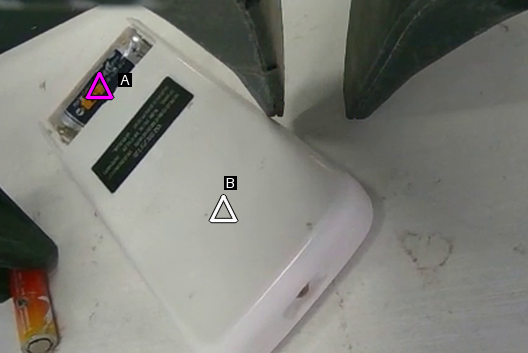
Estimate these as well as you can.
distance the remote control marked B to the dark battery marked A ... 8.2 cm
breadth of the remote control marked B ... 5.1 cm
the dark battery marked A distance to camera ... 18.7 cm
